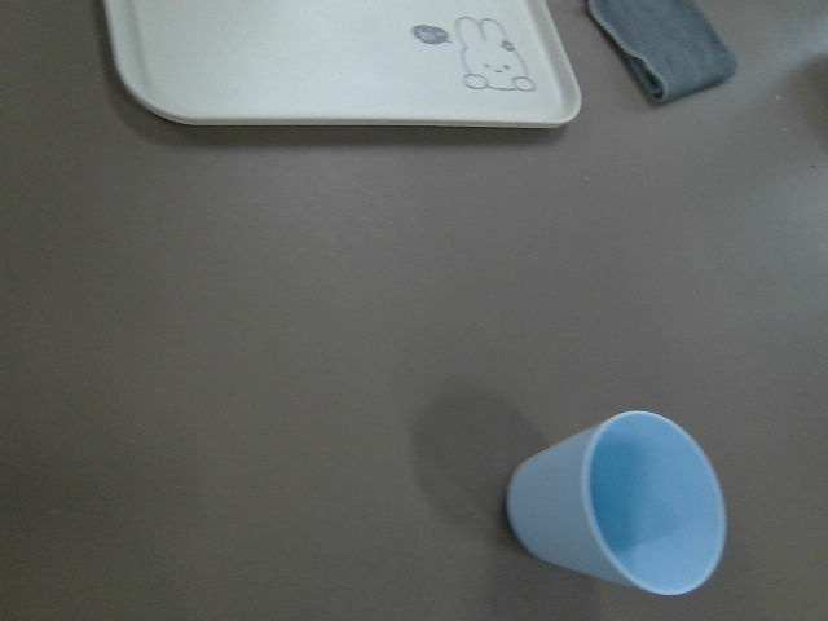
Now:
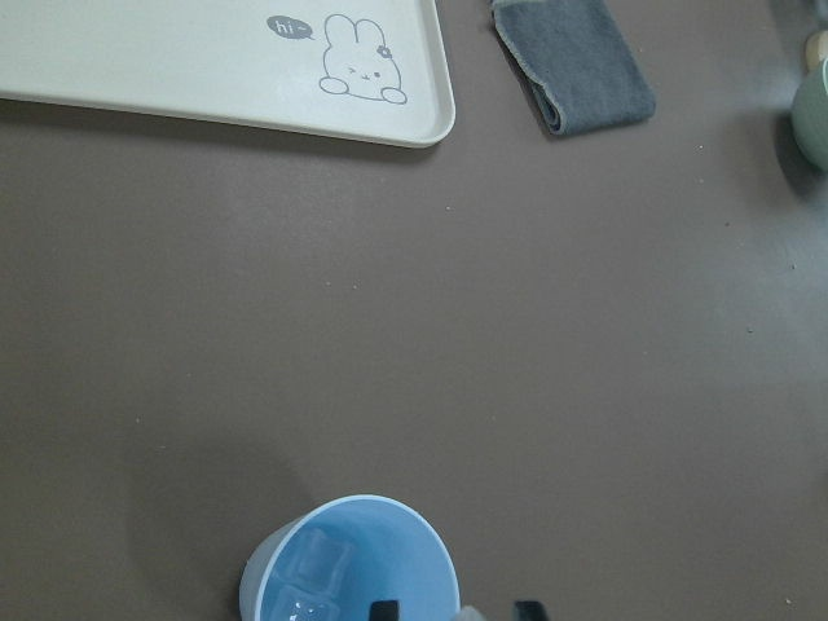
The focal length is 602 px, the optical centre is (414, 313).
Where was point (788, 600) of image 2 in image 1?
out of view
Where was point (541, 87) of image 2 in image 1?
[641, 60]
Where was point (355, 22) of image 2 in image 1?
[479, 22]
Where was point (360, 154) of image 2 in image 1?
[508, 139]
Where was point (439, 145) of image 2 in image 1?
[568, 123]
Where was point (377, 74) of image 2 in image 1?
[507, 66]
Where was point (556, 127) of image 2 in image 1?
[659, 95]
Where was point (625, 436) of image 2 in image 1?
[768, 363]
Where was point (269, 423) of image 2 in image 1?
[491, 377]
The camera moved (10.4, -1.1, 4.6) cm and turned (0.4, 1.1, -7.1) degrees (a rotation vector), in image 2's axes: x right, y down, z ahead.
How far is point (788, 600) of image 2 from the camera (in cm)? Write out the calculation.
Same point in image 1: out of view, so can't triangulate
Depth ≈ 41.5 cm
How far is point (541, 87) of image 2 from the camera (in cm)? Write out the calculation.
Same point in image 1: (641, 60)
Lens distortion: small
Corrected for the turn = (641, 60) rotated by (-0.4, -1.1, 7.1) degrees = (656, 96)
Shift in x = 656 − 541 = 115 px
Pixels from centre = 656 − 414 = 242 px
Depth = (focal length × move right − pixels from centre × move ahead) ÷ shift = (602 × 10.4 − 242 × 4.6) ÷ 115 = (6260.8 − 1113.2) ÷ 115 = 5147.6 ÷ 115 = 44.8 cm
